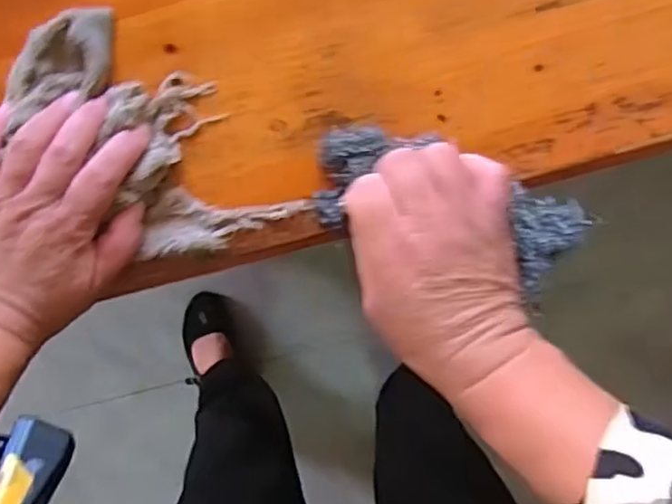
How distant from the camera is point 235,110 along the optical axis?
1.289 feet

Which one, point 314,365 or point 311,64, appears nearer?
point 311,64

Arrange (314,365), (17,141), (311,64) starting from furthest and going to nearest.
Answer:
(314,365), (311,64), (17,141)

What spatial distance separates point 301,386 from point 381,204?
0.770 metres

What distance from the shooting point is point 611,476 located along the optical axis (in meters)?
0.302

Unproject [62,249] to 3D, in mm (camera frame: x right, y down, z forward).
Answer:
(-154, -2, 358)

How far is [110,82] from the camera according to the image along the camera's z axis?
0.388m

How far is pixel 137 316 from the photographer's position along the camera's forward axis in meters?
1.194

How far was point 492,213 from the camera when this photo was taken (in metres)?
0.352

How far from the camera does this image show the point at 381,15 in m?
0.392

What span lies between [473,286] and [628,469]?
97 mm

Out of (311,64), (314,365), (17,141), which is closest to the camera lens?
(17,141)

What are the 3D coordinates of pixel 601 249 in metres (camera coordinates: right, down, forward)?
(0.401, -0.012, 1.096)

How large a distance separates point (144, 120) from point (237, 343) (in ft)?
2.449

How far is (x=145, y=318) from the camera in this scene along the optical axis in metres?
1.197

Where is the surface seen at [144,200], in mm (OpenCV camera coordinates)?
(-118, -32, 394)

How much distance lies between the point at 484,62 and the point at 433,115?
0.043 meters

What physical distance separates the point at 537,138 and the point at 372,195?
116 mm

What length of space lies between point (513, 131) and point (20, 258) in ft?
0.958

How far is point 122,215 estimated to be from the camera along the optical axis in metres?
0.379

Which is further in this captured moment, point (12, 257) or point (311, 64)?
point (311, 64)

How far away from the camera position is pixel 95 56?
375 millimetres
